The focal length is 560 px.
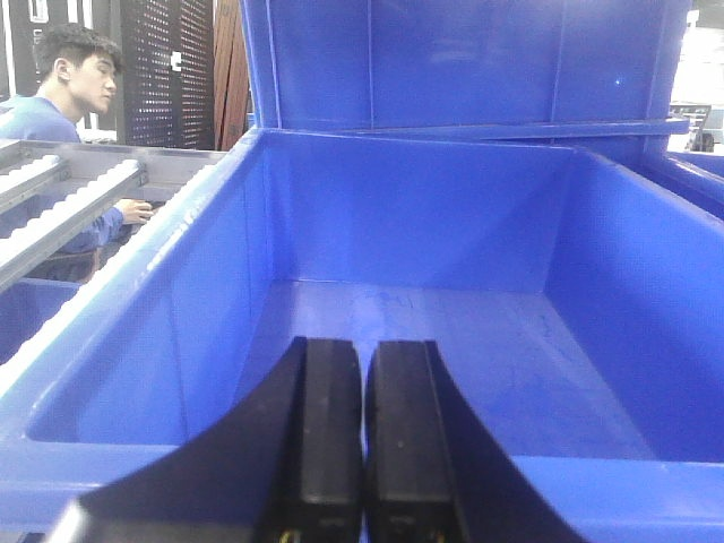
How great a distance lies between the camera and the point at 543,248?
0.62 metres

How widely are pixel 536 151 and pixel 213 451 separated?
0.57 m

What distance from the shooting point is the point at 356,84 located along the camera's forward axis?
0.59 metres

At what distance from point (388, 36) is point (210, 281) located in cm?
33.7

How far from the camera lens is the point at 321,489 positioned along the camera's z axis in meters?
0.07

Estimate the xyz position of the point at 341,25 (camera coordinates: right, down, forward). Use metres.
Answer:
(-0.010, -0.223, 0.565)

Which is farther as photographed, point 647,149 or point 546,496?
point 647,149

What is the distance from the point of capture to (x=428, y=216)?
2.012ft

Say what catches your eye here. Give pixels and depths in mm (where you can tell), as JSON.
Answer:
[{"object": "seated person", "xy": [68, 102]}, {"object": "empty blue bin", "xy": [419, 328], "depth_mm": 556}]

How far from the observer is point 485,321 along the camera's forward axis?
574 mm

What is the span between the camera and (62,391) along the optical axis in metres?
0.18

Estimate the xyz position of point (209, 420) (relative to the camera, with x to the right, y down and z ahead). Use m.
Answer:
(-0.091, 0.112, 0.362)

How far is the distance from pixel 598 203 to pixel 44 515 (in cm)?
49.7

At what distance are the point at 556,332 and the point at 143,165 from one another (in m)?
0.81

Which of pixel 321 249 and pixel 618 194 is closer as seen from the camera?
pixel 618 194

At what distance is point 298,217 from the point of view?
0.61 m

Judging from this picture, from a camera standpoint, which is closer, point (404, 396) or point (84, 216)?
point (404, 396)

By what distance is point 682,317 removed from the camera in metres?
0.39
